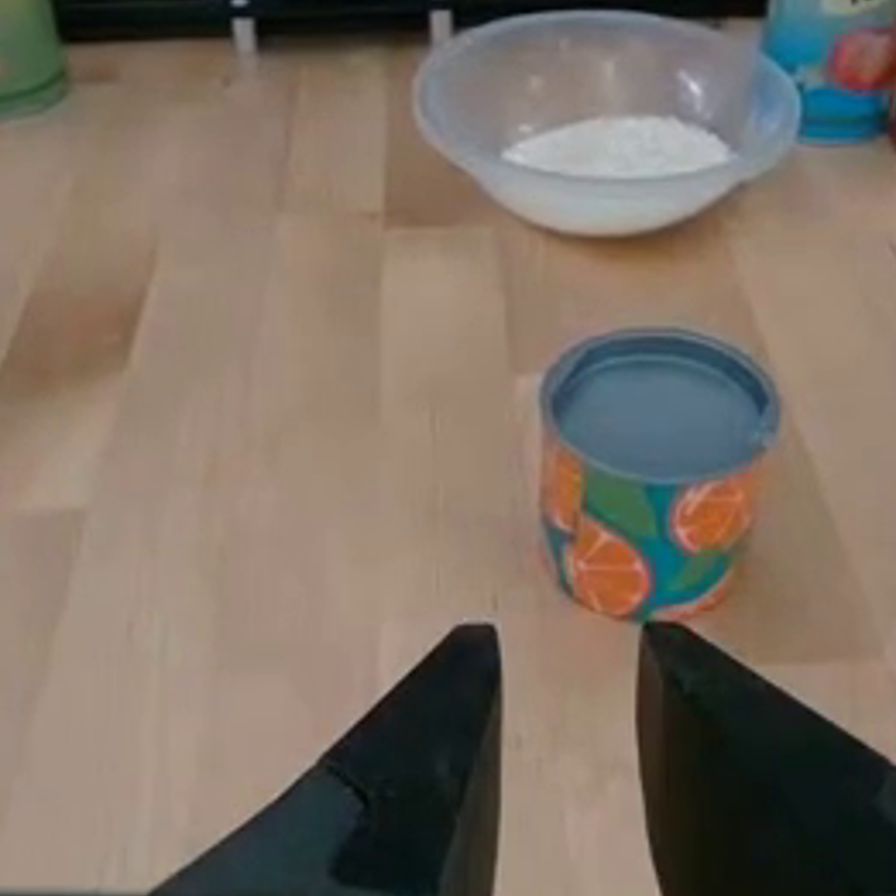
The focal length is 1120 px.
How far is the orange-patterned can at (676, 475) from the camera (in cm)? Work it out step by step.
Actual size ≈ 5.6 cm
Edge pixels: (540, 475), (753, 475)
Size in the image = 753 - 540 = 213 px
Depth = focal length · actual size / size in the image = 1120 · 5.6 / 213 = 29.4 cm
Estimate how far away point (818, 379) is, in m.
0.394
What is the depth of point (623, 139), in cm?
49.5
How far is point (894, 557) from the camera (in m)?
0.334
